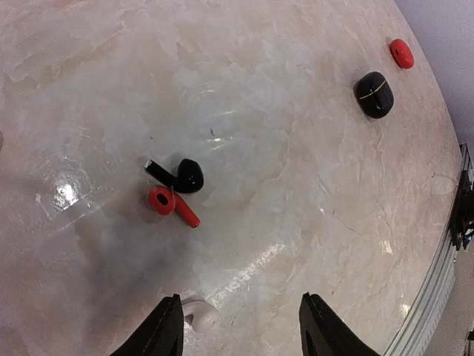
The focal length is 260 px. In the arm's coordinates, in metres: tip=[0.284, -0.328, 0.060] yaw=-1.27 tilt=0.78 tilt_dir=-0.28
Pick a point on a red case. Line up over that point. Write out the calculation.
Red case: at (402, 53)
Where the gripper would land: (197, 283)
Offset right in the image ≈ 0.291 m
Offset up in the image ≈ 0.259 m
Image right, in the arm's axes = (cos(yaw), sin(yaw)) = (cos(-1.27), sin(-1.27)) = (0.296, -0.955)
Image up, in the arm's axes = (-sin(yaw), cos(yaw)) = (0.955, 0.296)
Move = offset right · image right + offset up · image up = 0.291 · (0.296, -0.955) + 0.259 · (0.955, 0.296) = (0.333, -0.201) m
New position = tip + move = (0.284, -0.328) + (0.333, -0.201) = (0.617, -0.529) m
Distance to move = √(0.333² + (-0.201)²) = 0.389 m
Lined up before the move (within 0.02 m)? 0.389 ≥ 0.02, so no
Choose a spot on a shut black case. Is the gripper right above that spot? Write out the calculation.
Shut black case: at (373, 94)
Where the gripper would land: (197, 283)
Offset right in the image ≈ 0.167 m
Offset up in the image ≈ 0.150 m
Image right, in the arm's axes = (cos(yaw), sin(yaw)) = (cos(-1.27), sin(-1.27)) = (0.296, -0.955)
Image up, in the arm's axes = (-sin(yaw), cos(yaw)) = (0.955, 0.296)
Move = offset right · image right + offset up · image up = 0.167 · (0.296, -0.955) + 0.150 · (0.955, 0.296) = (0.193, -0.115) m
New position = tip + move = (0.284, -0.328) + (0.193, -0.115) = (0.477, -0.443) m
Distance to move = √(0.193² + (-0.115)²) = 0.225 m
Lined up (within 0.02 m)? 0.225 ≥ 0.02, so no
